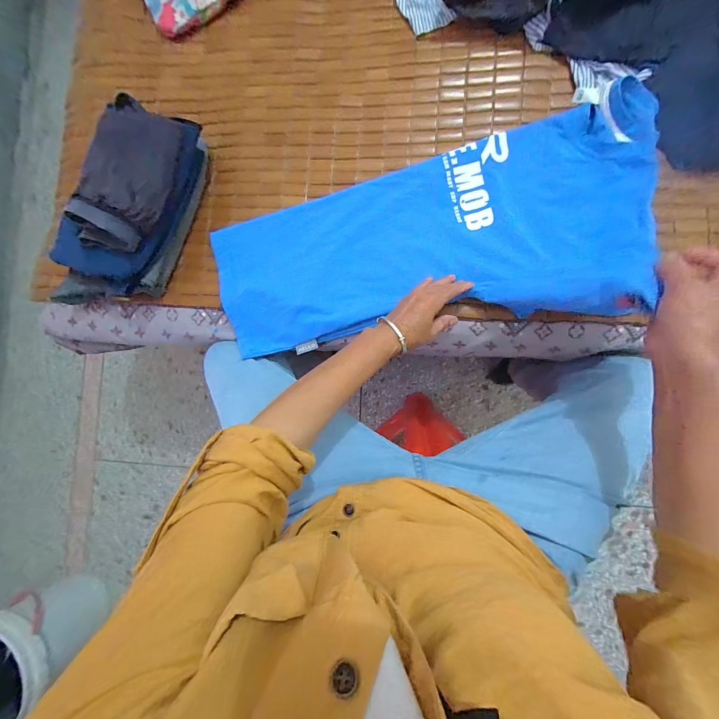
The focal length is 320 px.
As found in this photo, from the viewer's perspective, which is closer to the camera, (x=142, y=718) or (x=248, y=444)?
(x=142, y=718)

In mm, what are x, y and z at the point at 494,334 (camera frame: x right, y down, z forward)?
(201, -38, 471)

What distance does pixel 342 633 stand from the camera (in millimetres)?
160

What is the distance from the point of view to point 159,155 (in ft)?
1.512

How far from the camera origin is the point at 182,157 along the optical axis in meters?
0.482

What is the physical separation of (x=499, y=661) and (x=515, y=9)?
0.765m

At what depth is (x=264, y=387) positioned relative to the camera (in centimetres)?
51.1

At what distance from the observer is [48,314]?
0.584m

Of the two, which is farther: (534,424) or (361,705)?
(534,424)

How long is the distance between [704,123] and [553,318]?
342 millimetres

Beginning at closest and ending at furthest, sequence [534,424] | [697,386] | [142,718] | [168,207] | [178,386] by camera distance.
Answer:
[142,718] < [697,386] < [534,424] < [168,207] < [178,386]

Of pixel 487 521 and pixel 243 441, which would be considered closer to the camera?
pixel 243 441

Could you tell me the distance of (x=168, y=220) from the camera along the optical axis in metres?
0.492

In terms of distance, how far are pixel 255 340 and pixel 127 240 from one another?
0.757 feet

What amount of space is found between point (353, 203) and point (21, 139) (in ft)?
5.295

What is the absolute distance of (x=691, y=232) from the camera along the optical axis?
438mm

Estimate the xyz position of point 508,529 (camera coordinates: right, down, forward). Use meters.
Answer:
(0.154, 0.176, 0.328)

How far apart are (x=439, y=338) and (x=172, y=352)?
0.937 meters

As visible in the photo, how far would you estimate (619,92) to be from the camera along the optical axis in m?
0.428

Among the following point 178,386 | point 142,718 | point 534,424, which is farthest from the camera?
point 178,386

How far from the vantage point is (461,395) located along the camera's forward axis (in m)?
0.894

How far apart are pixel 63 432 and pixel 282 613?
141.9cm

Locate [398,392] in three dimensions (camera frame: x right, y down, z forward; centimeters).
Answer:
(11.4, 9.5, 92.3)
